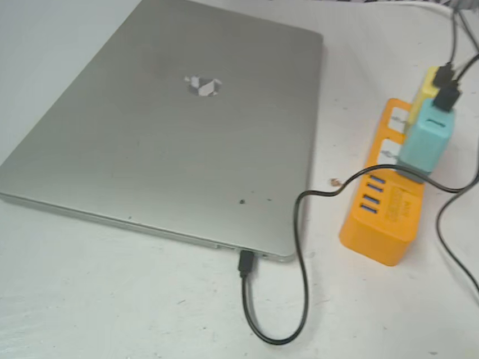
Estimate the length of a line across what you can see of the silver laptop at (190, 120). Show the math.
Physical span: about 23.0 cm
Edges: (63, 93), (312, 146)
Span in the image = sqrt((312 - 63)^2 + (146 - 93)^2) = 255 px
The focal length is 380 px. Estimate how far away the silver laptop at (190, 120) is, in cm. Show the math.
Depth = focal length * physical span / span in the image = 380 * 23.0 / 255 = 34.3 cm
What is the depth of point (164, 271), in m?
0.26
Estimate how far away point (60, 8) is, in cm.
46.9
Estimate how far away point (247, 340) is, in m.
0.24
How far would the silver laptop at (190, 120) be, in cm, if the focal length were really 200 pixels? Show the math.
Depth = focal length * physical span / span in the image = 200 * 23.0 / 255 = 18.0 cm
